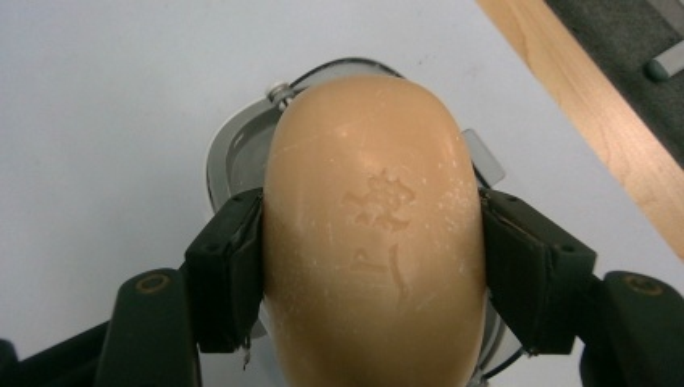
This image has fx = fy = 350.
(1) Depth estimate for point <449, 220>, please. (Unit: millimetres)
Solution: 72 millimetres
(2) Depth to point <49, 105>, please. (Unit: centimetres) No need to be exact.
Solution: 17 centimetres
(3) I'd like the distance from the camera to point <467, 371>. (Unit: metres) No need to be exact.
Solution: 0.08 metres
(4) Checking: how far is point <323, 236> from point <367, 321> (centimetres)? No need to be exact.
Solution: 2 centimetres
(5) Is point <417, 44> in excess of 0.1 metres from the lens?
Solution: Yes
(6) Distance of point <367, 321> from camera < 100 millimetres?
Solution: Yes
